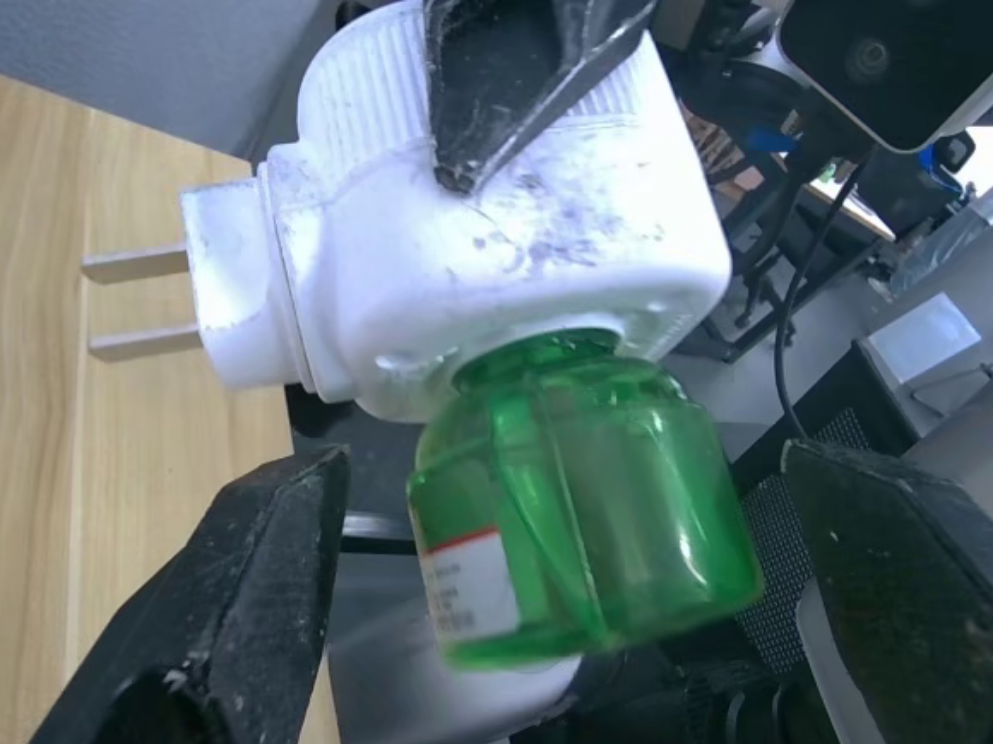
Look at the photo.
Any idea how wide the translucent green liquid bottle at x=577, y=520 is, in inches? 1.7in
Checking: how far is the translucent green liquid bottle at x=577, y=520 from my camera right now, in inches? 3.2in
